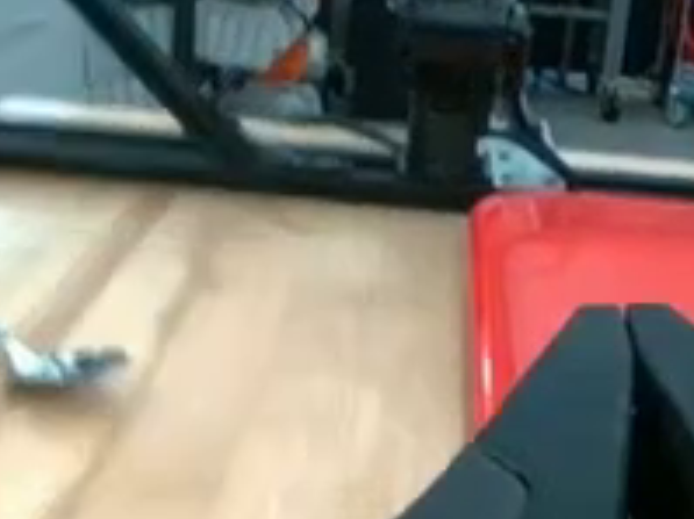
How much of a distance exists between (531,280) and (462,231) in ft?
0.30

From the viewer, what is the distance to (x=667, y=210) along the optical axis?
722 millimetres

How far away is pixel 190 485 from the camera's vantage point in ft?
1.46

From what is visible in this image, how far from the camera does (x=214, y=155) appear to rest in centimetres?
75.9

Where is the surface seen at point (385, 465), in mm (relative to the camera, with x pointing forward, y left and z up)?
(464, -18, -82)

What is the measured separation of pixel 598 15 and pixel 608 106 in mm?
344

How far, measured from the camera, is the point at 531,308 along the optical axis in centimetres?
60.7

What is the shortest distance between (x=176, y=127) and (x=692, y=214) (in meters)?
0.37

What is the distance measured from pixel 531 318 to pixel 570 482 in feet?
1.74

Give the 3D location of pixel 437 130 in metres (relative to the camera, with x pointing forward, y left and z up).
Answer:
(0.747, -0.062, 0.086)

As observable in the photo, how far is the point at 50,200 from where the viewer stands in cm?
72.9

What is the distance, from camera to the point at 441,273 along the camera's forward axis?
657 millimetres

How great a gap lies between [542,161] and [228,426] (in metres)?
0.37

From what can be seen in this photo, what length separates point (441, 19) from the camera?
70.3 centimetres

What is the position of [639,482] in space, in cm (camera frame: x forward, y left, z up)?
(8.8, -2.3, -1.7)

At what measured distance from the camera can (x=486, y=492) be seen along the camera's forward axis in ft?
0.23

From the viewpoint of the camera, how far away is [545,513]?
0.07 metres
